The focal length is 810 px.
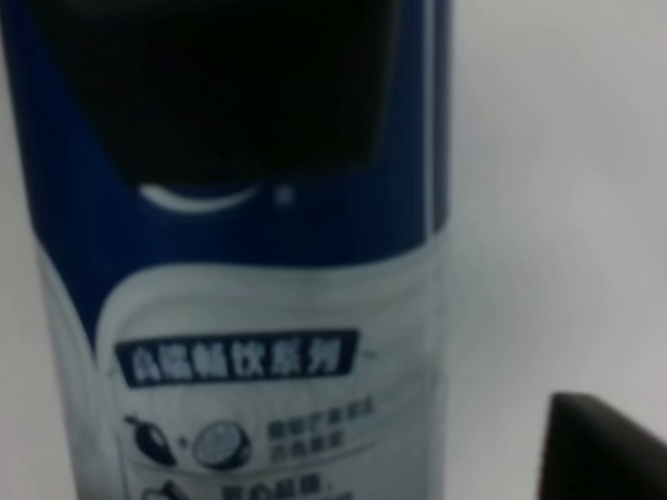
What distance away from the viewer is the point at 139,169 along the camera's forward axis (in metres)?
0.07

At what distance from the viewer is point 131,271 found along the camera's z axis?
78mm

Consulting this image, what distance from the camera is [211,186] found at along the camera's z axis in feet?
0.24

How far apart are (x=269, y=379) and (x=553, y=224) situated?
0.738 ft

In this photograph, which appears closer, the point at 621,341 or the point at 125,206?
the point at 125,206

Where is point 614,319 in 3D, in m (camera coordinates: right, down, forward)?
(0.104, 0.026, 0.307)

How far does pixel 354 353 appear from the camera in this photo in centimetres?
8.2

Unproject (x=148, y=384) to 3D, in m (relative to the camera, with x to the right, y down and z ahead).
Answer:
(-0.018, 0.013, 0.081)

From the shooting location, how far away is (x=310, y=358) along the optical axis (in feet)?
0.26

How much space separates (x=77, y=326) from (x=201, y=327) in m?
0.01

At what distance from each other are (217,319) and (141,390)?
0.01m

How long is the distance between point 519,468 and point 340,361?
0.779 feet

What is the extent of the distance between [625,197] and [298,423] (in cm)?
23.4

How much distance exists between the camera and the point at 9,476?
10.11 inches

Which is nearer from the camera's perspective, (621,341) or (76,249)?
(76,249)

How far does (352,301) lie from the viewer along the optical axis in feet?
0.27

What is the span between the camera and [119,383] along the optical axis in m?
0.08

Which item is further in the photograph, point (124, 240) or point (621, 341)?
point (621, 341)

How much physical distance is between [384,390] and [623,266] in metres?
0.24

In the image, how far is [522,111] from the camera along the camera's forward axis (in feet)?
0.87

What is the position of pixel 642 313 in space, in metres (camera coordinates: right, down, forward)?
(0.115, 0.024, 0.308)
